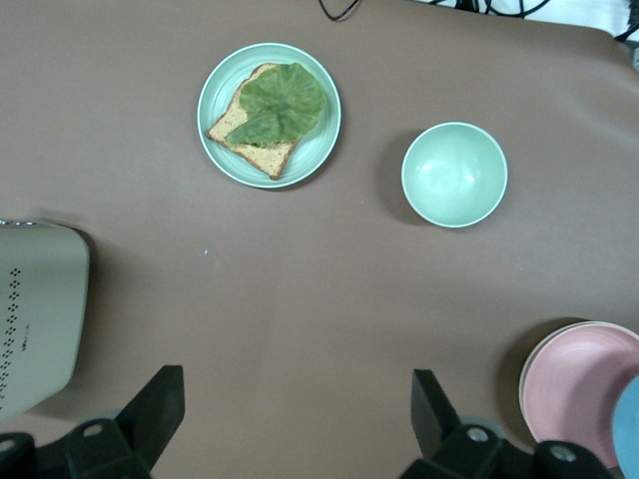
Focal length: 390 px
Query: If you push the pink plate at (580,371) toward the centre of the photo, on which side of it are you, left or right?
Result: right
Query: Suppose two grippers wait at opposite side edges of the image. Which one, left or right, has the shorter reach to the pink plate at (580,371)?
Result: right
